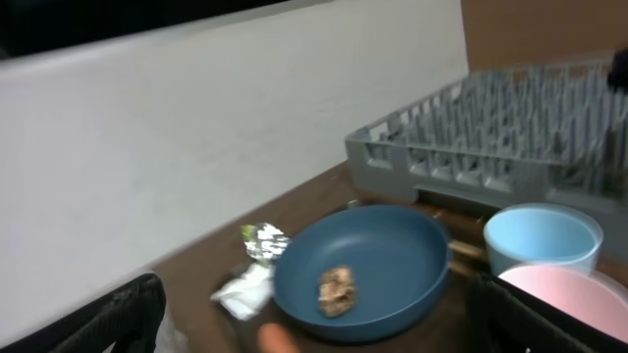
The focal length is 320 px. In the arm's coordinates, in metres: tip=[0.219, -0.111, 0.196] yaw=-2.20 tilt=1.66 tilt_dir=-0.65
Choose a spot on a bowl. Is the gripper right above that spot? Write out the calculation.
Bowl: at (387, 240)
Going straight down, the gripper lands: below the picture
Offset right in the picture ≈ 0.049 m
Offset up in the picture ≈ 0.287 m
Picture right, in the arm's axes = (cos(yaw), sin(yaw)) = (cos(-2.20), sin(-2.20)) = (-0.589, -0.808)
Picture up, in the arm's axes = (-sin(yaw), cos(yaw)) = (0.808, -0.589)
Move = offset right · picture right + offset up · picture up = 0.049 · (-0.589, -0.808) + 0.287 · (0.808, -0.589) = (0.203, -0.209) m
New position = tip + move = (0.219, -0.111) + (0.203, -0.209) = (0.422, -0.320) m
Length of the move = √(0.203² + (-0.209)²) = 0.291 m
Lined up (within 0.02 m)? 0.291 ≥ 0.02, so no
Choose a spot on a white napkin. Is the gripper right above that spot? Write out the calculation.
White napkin: at (242, 295)
Going straight down, the gripper lands: below the picture
Offset right in the picture ≈ -0.144 m
Offset up in the picture ≈ 0.242 m
Picture right, in the arm's axes = (cos(yaw), sin(yaw)) = (cos(-2.20), sin(-2.20)) = (-0.589, -0.808)
Picture up, in the arm's axes = (-sin(yaw), cos(yaw)) = (0.808, -0.589)
Move = offset right · picture right + offset up · picture up = -0.144 · (-0.589, -0.808) + 0.242 · (0.808, -0.589) = (0.280, -0.026) m
New position = tip + move = (0.219, -0.111) + (0.280, -0.026) = (0.499, -0.137) m
Length of the move = √(0.280² + (-0.026)²) = 0.281 m
Lined up (within 0.02 m)? 0.281 ≥ 0.02, so no
